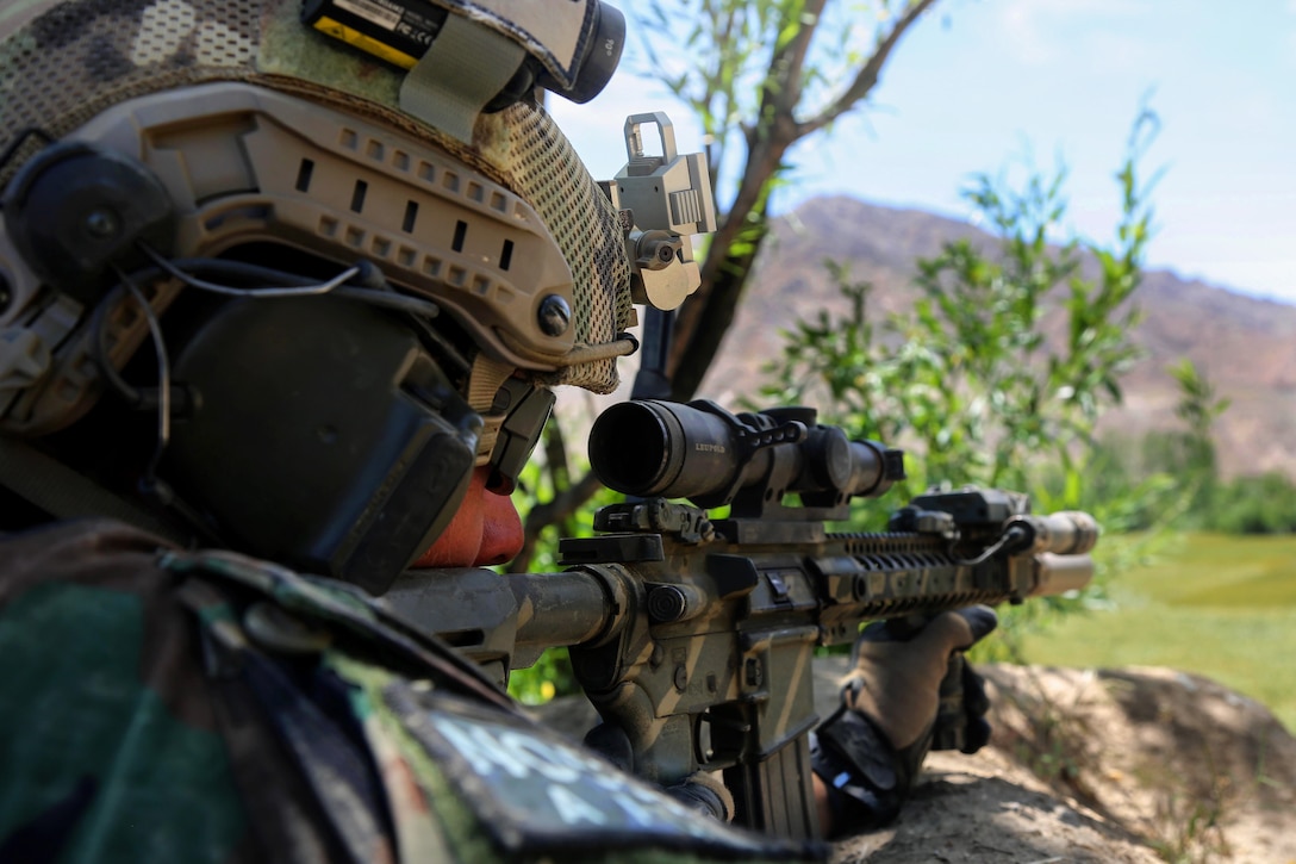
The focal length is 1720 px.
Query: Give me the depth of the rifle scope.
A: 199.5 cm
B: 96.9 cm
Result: B
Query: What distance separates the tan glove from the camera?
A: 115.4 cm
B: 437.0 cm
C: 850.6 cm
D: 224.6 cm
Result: A
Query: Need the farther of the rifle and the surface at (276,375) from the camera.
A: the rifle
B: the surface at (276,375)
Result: A
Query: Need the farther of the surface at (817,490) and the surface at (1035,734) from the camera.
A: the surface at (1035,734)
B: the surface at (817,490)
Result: A
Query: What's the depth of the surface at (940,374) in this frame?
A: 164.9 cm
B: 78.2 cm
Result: A
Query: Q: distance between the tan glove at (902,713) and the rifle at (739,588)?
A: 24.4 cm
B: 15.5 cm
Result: A
